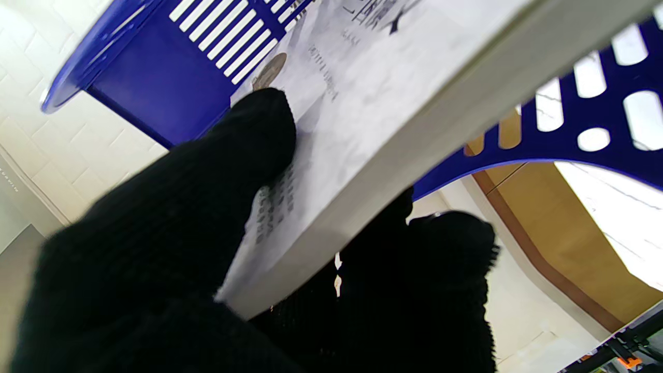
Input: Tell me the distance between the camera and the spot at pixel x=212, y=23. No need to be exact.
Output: Around 20 cm.
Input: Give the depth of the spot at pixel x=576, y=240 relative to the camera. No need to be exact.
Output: Around 54 cm.
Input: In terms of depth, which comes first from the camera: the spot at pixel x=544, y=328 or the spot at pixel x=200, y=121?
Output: The spot at pixel x=200, y=121.
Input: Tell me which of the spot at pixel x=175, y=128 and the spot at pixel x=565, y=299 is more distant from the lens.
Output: The spot at pixel x=565, y=299.
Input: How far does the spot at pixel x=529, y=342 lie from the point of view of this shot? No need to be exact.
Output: Around 57 cm.
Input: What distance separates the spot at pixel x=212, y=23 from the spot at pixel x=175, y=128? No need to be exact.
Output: Around 8 cm.
